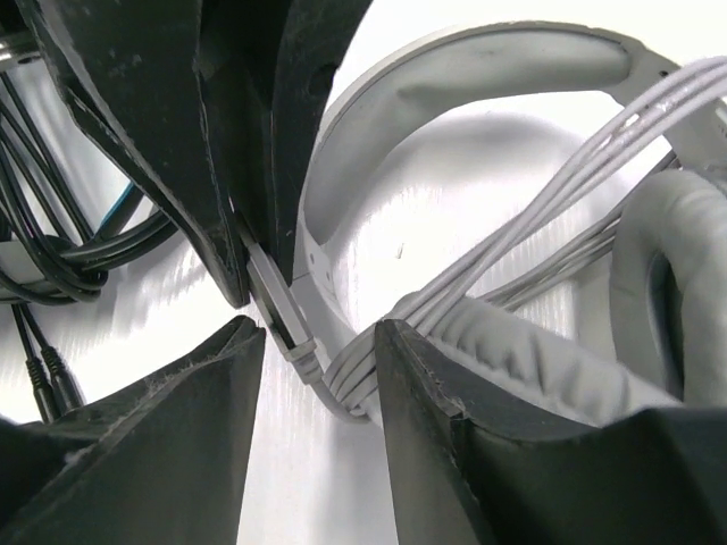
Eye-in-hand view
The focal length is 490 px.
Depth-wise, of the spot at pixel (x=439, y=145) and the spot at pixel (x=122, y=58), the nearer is the spot at pixel (x=122, y=58).
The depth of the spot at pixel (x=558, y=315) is 232 millimetres.
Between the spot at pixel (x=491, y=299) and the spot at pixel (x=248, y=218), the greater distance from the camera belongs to the spot at pixel (x=491, y=299).
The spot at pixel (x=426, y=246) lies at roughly 239 millimetres from the camera.
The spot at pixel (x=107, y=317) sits 225 millimetres from the camera.
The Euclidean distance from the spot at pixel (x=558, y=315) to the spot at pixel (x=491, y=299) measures 32 millimetres.
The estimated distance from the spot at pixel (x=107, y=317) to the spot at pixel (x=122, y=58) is 185 millimetres.
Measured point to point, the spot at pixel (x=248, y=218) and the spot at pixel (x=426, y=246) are 123 millimetres apart.
